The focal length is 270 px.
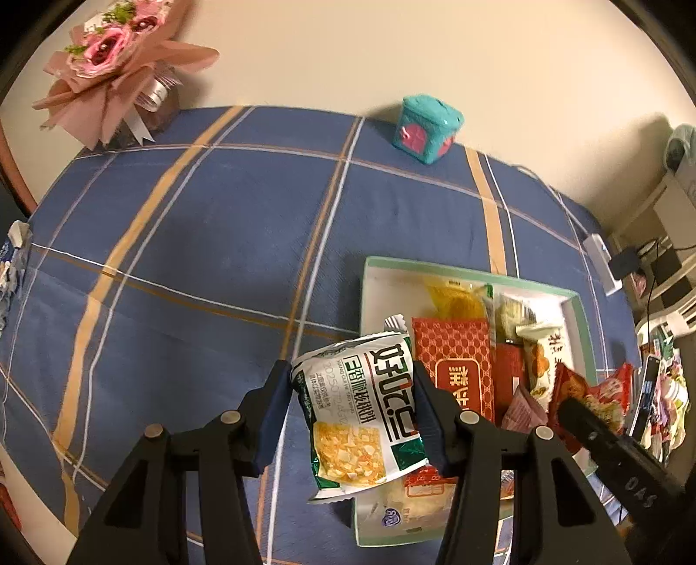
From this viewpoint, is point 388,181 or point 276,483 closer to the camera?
point 276,483

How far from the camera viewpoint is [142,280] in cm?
21.2

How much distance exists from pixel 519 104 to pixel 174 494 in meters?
0.578

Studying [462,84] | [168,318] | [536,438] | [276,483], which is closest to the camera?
[536,438]

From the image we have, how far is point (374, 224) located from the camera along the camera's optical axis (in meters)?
0.275

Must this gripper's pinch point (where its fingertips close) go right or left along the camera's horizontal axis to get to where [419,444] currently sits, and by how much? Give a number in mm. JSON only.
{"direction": "right", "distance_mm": 29}

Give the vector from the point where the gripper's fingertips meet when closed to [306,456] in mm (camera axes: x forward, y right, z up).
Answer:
(45, -30, -85)

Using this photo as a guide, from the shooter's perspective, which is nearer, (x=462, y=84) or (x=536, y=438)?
(x=536, y=438)

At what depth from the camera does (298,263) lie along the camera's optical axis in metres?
0.245

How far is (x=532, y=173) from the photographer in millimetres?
400

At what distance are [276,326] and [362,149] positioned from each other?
10.77 inches

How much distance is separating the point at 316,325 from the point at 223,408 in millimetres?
104

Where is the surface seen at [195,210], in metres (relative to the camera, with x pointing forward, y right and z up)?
(0.256, -0.171, 0.100)

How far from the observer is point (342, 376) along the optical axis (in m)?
0.098

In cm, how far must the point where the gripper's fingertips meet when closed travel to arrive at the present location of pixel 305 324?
9.8

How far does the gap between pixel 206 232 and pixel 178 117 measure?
13.83 inches

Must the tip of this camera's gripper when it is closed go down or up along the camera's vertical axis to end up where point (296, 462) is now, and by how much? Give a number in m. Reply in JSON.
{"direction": "down", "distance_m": 0.089}

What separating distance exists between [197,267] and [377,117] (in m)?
0.383

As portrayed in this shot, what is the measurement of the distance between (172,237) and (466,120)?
0.484 m

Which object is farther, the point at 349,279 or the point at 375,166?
the point at 375,166

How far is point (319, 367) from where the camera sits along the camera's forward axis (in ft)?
0.323

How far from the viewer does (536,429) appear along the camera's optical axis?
0.062m

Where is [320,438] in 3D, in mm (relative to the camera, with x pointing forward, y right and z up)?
(90, -10, -52)

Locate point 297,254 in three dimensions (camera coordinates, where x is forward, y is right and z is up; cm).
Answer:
(24.9, -4.7, 4.1)

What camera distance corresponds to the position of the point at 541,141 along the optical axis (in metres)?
0.339

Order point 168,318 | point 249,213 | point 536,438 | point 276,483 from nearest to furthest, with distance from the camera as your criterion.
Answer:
point 536,438, point 276,483, point 168,318, point 249,213

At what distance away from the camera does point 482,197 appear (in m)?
0.330
